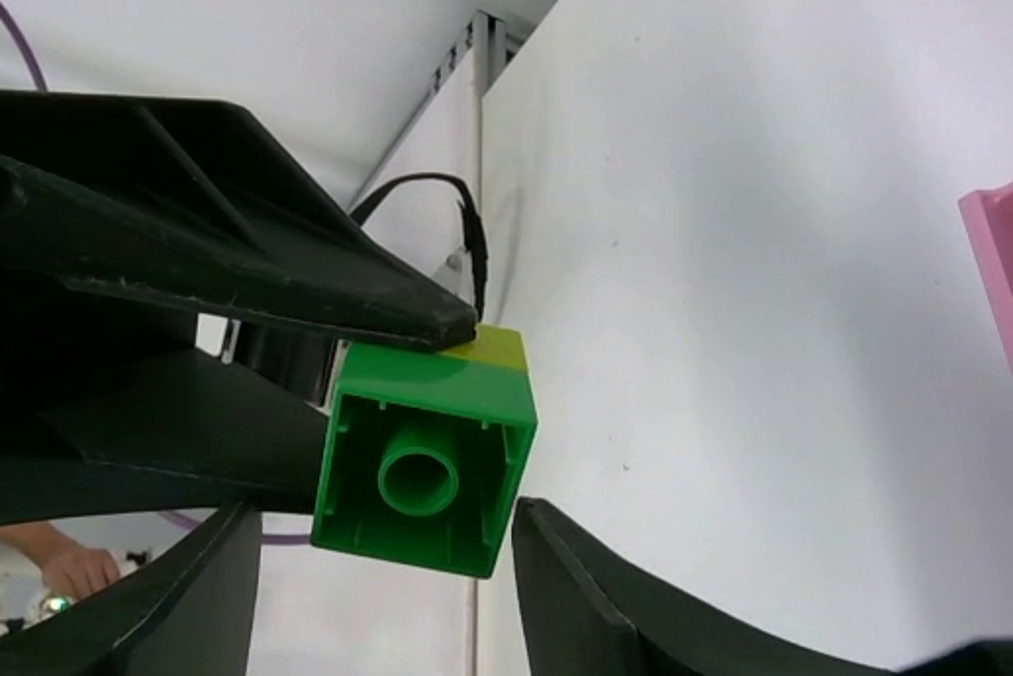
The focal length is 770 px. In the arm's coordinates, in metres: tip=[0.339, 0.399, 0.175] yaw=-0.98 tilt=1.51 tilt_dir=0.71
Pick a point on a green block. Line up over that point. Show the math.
Green block: at (424, 481)
Spot straight below the gripper: (385, 513)
Error right in the image ~ 0.022 m
Error up in the image ~ -0.004 m
Image right, in the arm's axes = (cos(yaw), sin(yaw)) = (cos(-0.98), sin(-0.98)) = (0.557, -0.830)
Image up, in the arm's axes = (-sin(yaw), cos(yaw)) = (0.830, 0.557)
Move = error right * image right + error up * image up = 0.022 * (0.557, -0.830) + (-0.004) * (0.830, 0.557) = (0.009, -0.020) m
Goal = tip + move = (0.339, 0.399) + (0.009, -0.020) = (0.348, 0.379) m
Distance to move = sqrt(0.009**2 + (-0.020)**2) = 0.022 m
Lined up before the move (within 0.02 m)? 0.022 >= 0.02, so no
